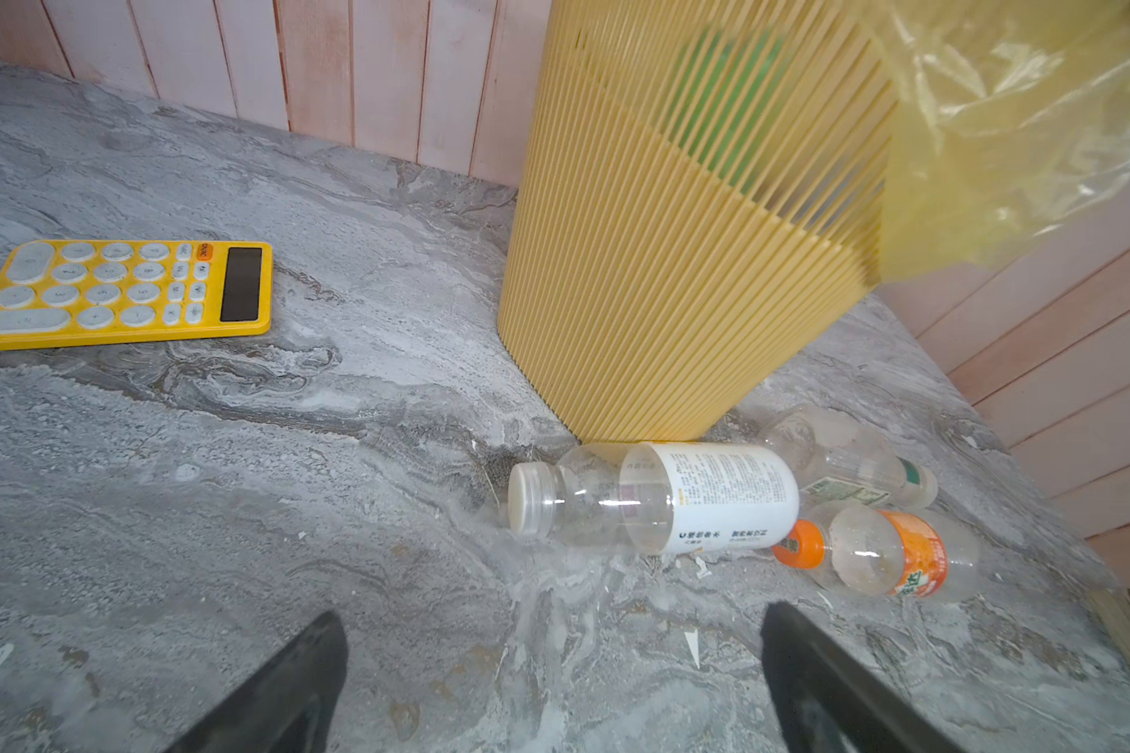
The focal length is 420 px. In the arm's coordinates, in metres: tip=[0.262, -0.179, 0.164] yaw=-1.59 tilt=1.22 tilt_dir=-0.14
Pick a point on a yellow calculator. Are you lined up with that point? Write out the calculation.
Yellow calculator: at (127, 294)
Going straight down, the gripper lands at: (458, 713)
Gap right in the picture: about -0.237 m
Gap up in the picture: about 0.189 m
Picture right, in the arm's axes = (cos(yaw), sin(yaw)) = (cos(-1.59), sin(-1.59)) = (-0.019, -1.000)
Picture up, in the arm's axes = (-sin(yaw), cos(yaw)) = (1.000, -0.019)
Move = gap right * picture right + gap up * picture up = -0.237 * (-0.019, -1.000) + 0.189 * (1.000, -0.019) = (0.194, 0.233) m
Target = tip + move = (0.262, -0.179) + (0.194, 0.233) = (0.456, 0.054) m
Length of the move = sqrt(0.194^2 + 0.233^2) = 0.303 m
Lined up (within 0.02 m)? 0.303 >= 0.02, so no
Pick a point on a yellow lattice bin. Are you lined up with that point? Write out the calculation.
Yellow lattice bin: at (681, 294)
Going straight down, the gripper lands at: (458, 713)
Gap right in the picture: about 0.065 m
Gap up in the picture: about 0.143 m
Picture right, in the arm's axes = (cos(yaw), sin(yaw)) = (cos(-1.59), sin(-1.59)) = (-0.019, -1.000)
Picture up, in the arm's axes = (-sin(yaw), cos(yaw)) = (1.000, -0.019)
Move = gap right * picture right + gap up * picture up = 0.065 * (-0.019, -1.000) + 0.143 * (1.000, -0.019) = (0.142, -0.068) m
Target = tip + move = (0.262, -0.179) + (0.142, -0.068) = (0.404, -0.247) m
Length of the move = sqrt(0.142^2 + (-0.068)^2) = 0.157 m
Lined up (within 0.02 m)? 0.157 >= 0.02, so no
